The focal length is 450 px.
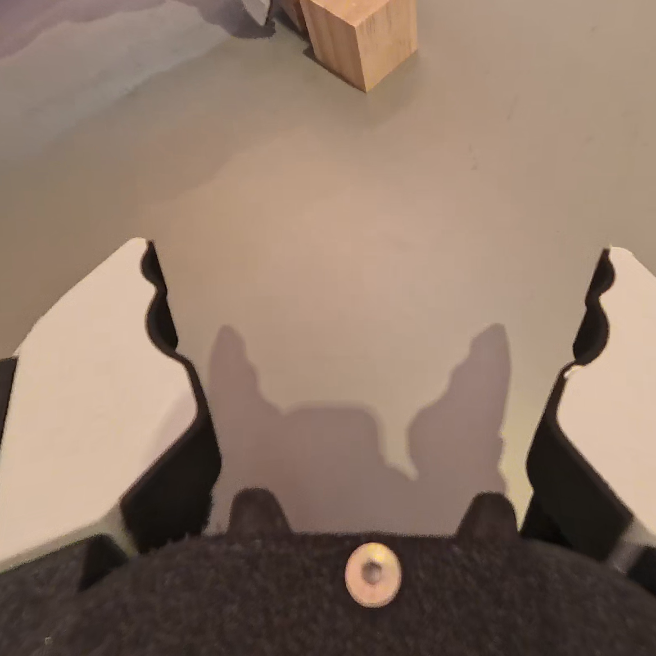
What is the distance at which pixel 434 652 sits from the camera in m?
0.048

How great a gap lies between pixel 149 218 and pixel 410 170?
163mm

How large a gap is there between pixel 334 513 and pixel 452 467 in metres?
0.057

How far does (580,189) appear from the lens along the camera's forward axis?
0.231 meters

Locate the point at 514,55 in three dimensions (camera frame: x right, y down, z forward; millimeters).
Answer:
(122, -179, 263)

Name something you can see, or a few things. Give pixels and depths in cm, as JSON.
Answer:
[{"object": "large light wooden cube", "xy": [362, 14], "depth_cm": 23.1}, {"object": "grey table", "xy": [596, 131], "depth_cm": 23.7}]

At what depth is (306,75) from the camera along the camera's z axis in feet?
0.959

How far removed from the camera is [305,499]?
0.224m

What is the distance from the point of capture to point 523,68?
25.9 cm

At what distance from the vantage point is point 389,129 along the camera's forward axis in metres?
0.267

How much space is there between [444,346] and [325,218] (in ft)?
0.331

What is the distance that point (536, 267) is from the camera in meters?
0.226

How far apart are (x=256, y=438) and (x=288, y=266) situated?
9.1 cm

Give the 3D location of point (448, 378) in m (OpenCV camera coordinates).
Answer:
(0.060, 0.023, 0.223)

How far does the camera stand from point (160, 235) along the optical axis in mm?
281
